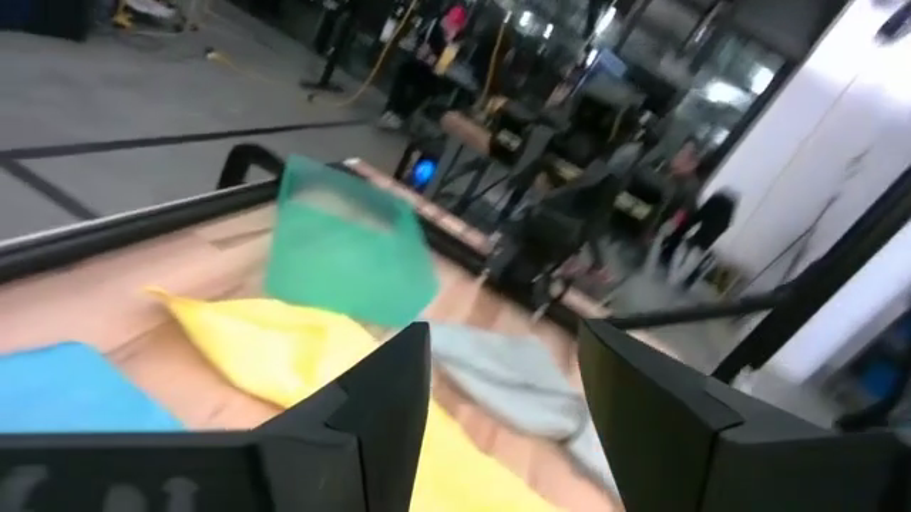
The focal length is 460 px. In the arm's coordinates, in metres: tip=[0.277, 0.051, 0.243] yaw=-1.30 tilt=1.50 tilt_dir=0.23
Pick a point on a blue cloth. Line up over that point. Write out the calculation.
Blue cloth: at (67, 393)
Spot straight below the gripper: below the image
Gap right in the image ≈ -0.166 m
Gap up in the image ≈ 0.131 m
Image right, in the arm's axes = (cos(yaw), sin(yaw)) = (cos(-1.30), sin(-1.30)) = (0.267, -0.964)
Image up, in the arm's axes = (-sin(yaw), cos(yaw)) = (0.964, 0.267)
Move = gap right * image right + gap up * image up = -0.166 * (0.267, -0.964) + 0.131 * (0.964, 0.267) = (0.082, 0.195) m
Target = tip + move = (0.277, 0.051) + (0.082, 0.195) = (0.359, 0.246) m
Distance to move = sqrt(0.082^2 + 0.195^2) = 0.212 m
Lined up to begin with (within 0.02 m)? 0.212 >= 0.02, so no
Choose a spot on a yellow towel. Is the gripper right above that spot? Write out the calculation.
Yellow towel: at (279, 347)
Spot straight below the gripper: below the image
Gap right in the image ≈ -0.070 m
Gap up in the image ≈ 0.242 m
Image right, in the arm's axes = (cos(yaw), sin(yaw)) = (cos(-1.30), sin(-1.30)) = (0.267, -0.964)
Image up, in the arm's axes = (-sin(yaw), cos(yaw)) = (0.964, 0.267)
Move = gap right * image right + gap up * image up = -0.070 * (0.267, -0.964) + 0.242 * (0.964, 0.267) = (0.215, 0.132) m
Target = tip + move = (0.277, 0.051) + (0.215, 0.132) = (0.492, 0.183) m
Distance to move = sqrt(0.215^2 + 0.132^2) = 0.252 m
Lined up (within 0.02 m)? 0.252 >= 0.02, so no
